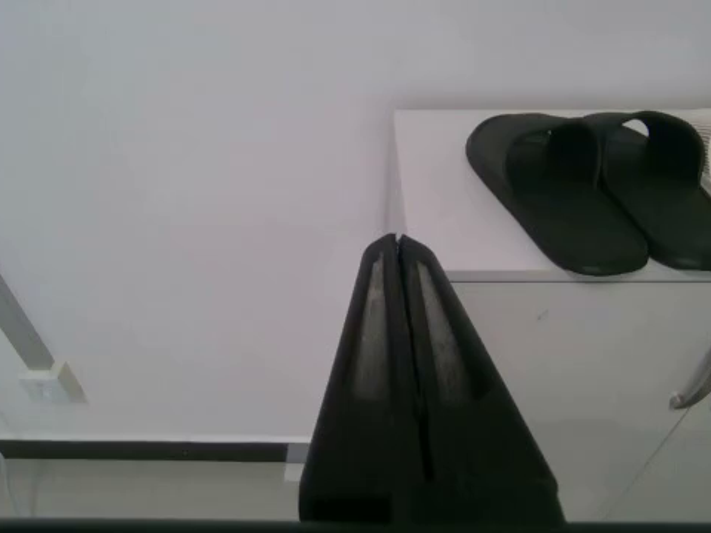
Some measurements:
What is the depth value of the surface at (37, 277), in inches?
about 23.2 in

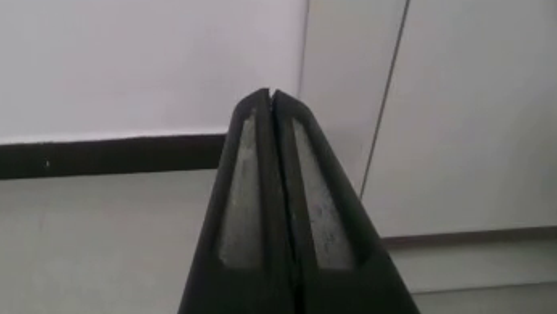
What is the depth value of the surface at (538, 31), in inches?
about 15.8 in

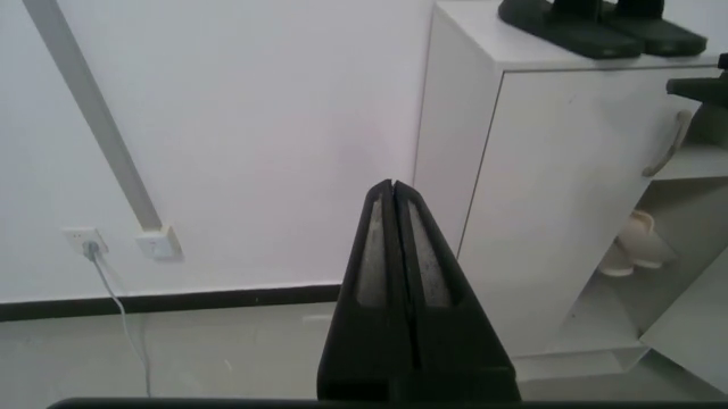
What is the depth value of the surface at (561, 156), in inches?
about 15.2 in

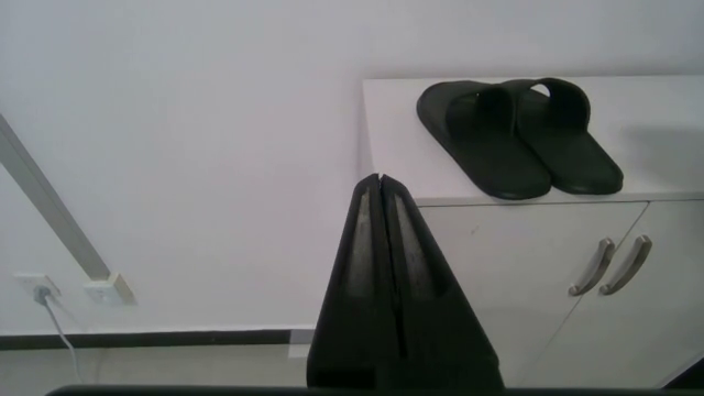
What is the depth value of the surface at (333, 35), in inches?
about 17.1 in

